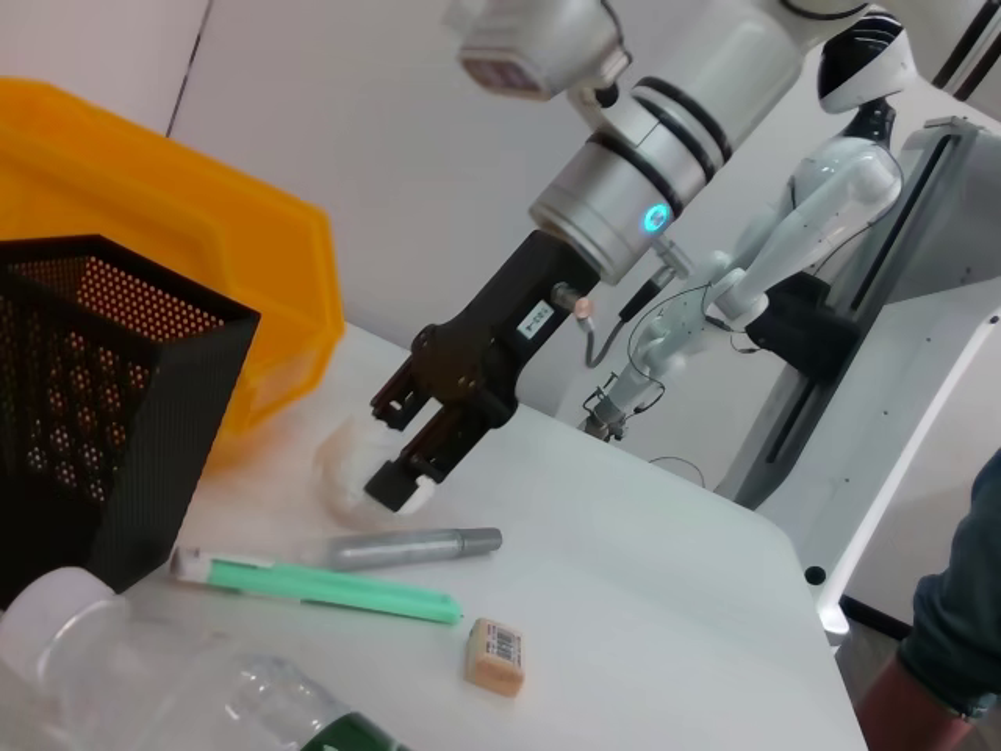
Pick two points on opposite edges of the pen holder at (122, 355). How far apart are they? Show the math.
Real size ≈ 12.4 cm
Edges: (129, 251), (129, 585)
Apparent size = 585 - 251 = 334 px
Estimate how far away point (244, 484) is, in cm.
46.5
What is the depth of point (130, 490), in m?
0.31
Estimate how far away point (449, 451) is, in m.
0.45
